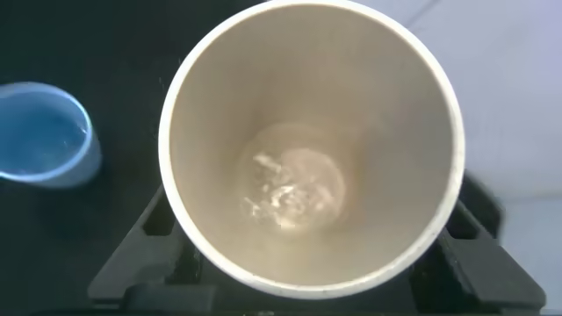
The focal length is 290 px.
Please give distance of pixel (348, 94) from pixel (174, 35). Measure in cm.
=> ~36.2 centimetres
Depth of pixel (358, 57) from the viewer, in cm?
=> ~9.2 centimetres
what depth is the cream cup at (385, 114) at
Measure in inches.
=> ~3.9 inches
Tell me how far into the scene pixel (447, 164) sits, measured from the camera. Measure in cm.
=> ~7.3 centimetres
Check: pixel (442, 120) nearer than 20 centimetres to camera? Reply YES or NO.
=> YES
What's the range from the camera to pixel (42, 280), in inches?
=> ~10.9 inches
